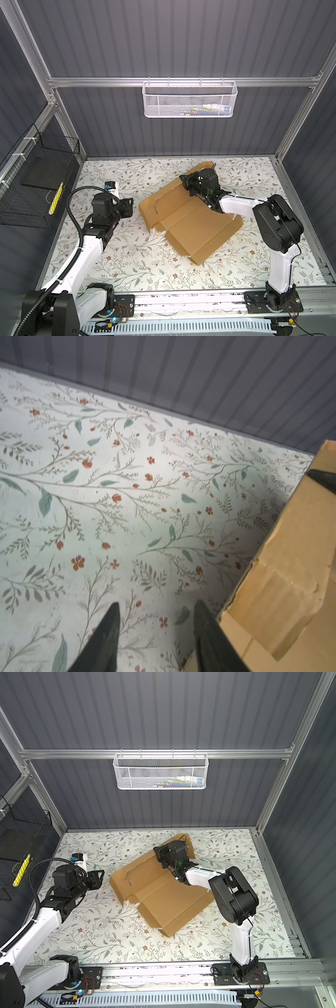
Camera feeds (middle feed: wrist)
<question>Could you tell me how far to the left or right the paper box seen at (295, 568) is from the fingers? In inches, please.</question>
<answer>4.1 inches right, roughly.</answer>
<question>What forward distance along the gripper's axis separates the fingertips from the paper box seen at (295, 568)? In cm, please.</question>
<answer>Approx. 4.3 centimetres.</answer>
